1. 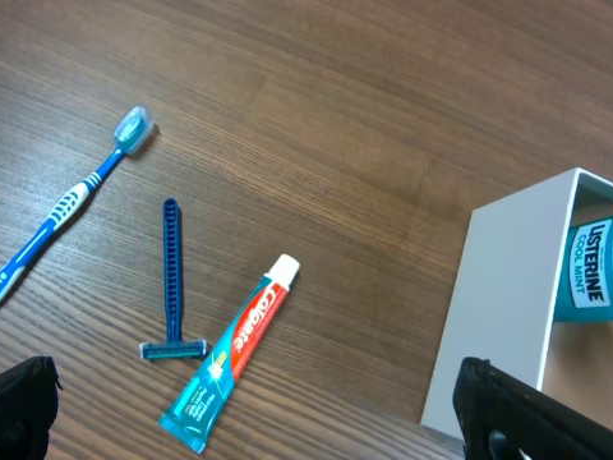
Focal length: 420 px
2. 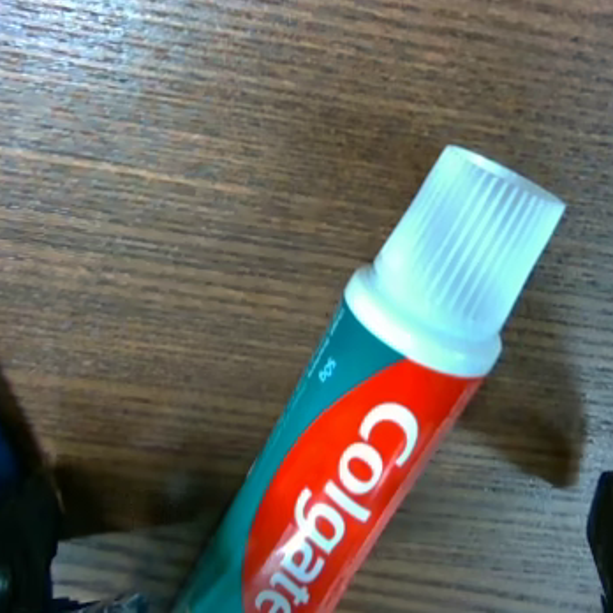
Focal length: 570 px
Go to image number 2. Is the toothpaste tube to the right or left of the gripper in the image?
right

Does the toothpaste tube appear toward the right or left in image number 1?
left

